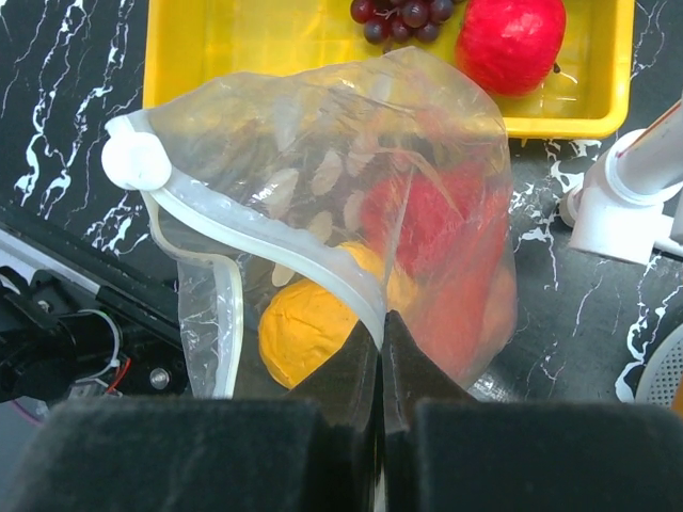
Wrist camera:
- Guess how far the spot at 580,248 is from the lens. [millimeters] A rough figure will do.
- 220 mm
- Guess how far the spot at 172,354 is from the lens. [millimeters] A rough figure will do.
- 455 mm
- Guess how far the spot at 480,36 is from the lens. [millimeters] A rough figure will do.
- 310 mm
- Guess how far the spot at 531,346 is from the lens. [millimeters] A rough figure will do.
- 364 mm
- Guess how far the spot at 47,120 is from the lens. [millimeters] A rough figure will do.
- 506 mm
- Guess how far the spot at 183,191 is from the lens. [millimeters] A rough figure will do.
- 132 mm
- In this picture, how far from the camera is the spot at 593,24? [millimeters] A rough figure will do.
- 342 mm
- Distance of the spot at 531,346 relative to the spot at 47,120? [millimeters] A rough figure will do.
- 525 mm
